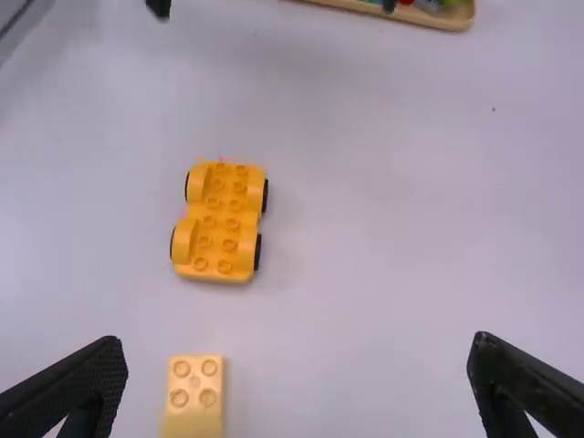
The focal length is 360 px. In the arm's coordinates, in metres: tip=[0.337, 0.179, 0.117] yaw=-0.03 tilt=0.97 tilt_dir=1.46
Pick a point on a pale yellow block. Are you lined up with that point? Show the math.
Pale yellow block: pixel (193, 415)
Spot straight below the gripper: (267, 394)
Gap right in the image ≈ -0.043 m
Gap up in the image ≈ -0.012 m
Image right, in the arm's axes = (cos(yaw), sin(yaw)) = (cos(-0.03), sin(-0.03)) = (1.000, -0.030)
Image up, in the arm's axes = (-sin(yaw), cos(yaw)) = (0.030, 1.000)
Move = gap right · image right + gap up · image up = -0.043 · (1.000, -0.030) + (-0.012) · (0.030, 1.000) = (-0.043, -0.011) m
New position = tip + move = (0.337, 0.179) + (-0.043, -0.011) = (0.294, 0.168) m
Length of the move = √((-0.043)² + (-0.011)²) = 0.044 m
Lined up (within 0.02 m)? 0.044 ≥ 0.02, so no
